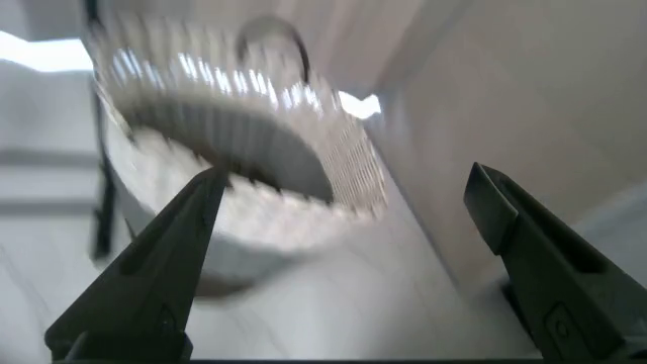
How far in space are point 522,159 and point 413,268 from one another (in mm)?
452

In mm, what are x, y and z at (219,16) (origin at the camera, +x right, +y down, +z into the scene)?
(-353, -573, 1130)

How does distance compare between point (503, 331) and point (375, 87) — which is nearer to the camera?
point (503, 331)

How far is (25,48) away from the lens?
0.955 meters

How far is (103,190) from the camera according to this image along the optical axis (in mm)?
784

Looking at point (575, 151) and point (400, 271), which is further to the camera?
point (400, 271)

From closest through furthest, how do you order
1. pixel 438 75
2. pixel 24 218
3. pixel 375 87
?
pixel 24 218
pixel 438 75
pixel 375 87

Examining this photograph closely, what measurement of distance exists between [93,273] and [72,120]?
18.17 inches

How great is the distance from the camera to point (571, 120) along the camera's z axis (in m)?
0.831

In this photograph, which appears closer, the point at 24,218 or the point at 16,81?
the point at 24,218

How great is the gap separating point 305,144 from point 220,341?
45.5cm

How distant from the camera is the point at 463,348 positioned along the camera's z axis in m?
0.930

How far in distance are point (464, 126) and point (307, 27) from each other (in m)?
0.698

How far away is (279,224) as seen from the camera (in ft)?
1.550

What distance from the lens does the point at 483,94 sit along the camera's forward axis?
1.038 metres

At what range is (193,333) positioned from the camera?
67.4cm

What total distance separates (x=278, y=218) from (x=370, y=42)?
1.165m

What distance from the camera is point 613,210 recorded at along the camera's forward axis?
0.751 m

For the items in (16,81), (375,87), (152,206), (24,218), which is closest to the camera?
(152,206)

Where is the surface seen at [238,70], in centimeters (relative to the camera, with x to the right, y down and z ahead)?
(-16.4, -21.9, 64.3)

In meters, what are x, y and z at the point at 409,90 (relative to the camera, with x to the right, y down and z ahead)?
(0.351, -0.362, 1.299)

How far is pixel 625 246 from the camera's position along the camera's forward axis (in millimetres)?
806

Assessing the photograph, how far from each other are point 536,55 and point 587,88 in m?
0.176
